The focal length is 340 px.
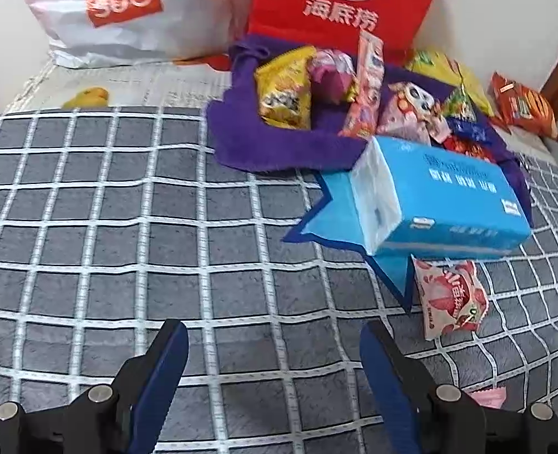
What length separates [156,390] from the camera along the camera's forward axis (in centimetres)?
7.9

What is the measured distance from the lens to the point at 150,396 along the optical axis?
0.245 feet

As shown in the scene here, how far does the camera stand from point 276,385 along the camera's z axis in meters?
0.184

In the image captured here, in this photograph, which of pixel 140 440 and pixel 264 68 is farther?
pixel 264 68

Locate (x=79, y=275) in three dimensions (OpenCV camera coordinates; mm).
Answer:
(-135, 32, 202)

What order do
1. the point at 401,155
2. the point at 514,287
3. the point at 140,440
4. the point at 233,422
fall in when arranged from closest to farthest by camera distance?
the point at 140,440 < the point at 233,422 < the point at 401,155 < the point at 514,287

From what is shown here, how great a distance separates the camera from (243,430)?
0.547 feet

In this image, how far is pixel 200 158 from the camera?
0.285 meters

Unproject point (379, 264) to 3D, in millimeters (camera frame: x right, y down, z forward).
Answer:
(79, 29, 260)

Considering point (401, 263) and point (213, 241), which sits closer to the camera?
point (213, 241)

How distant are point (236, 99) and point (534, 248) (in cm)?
37.0

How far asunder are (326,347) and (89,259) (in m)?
0.171

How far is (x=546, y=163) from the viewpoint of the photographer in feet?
1.471

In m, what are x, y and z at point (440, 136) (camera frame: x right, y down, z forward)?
(0.197, -0.111, 0.375)

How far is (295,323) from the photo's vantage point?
8.41 inches

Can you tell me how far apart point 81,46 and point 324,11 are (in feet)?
1.008

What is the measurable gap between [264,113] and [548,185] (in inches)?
18.47

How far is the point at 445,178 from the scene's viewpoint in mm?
249

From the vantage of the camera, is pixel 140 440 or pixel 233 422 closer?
pixel 140 440

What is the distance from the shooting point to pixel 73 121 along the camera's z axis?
26.7 cm

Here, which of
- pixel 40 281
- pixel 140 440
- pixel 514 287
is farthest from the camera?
pixel 514 287

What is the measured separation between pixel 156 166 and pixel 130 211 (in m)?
0.049

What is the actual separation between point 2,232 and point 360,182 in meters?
0.299
